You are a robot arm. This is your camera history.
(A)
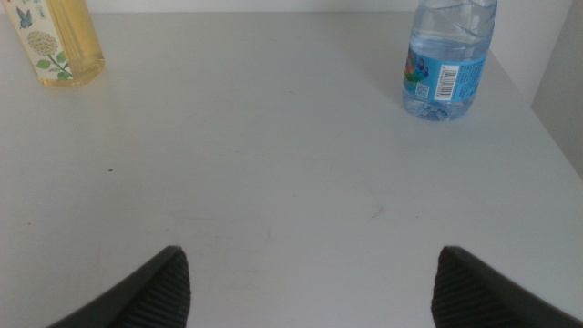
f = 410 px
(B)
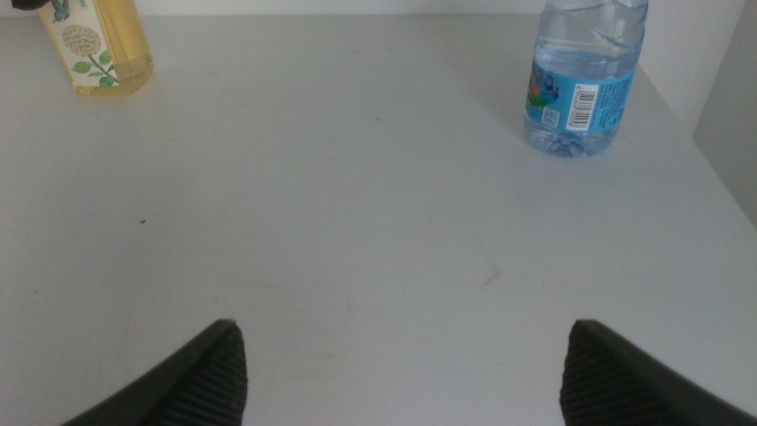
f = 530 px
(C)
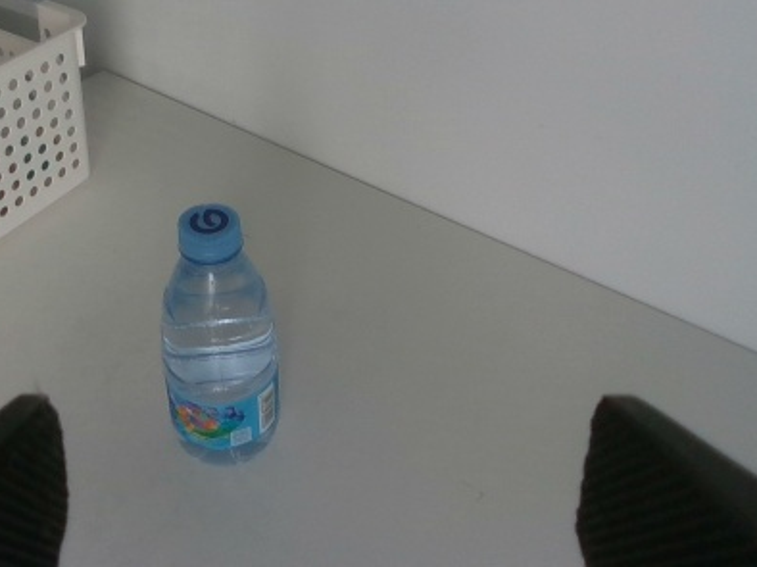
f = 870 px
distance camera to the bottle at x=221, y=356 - 451 mm
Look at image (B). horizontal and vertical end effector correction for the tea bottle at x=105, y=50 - left by 220 mm, then up by 44 mm
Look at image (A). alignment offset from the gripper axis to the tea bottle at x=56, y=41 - left by 239 mm, then up by 42 mm
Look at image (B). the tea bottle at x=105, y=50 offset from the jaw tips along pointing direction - 333 mm
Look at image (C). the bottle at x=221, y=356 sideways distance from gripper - left by 40 mm
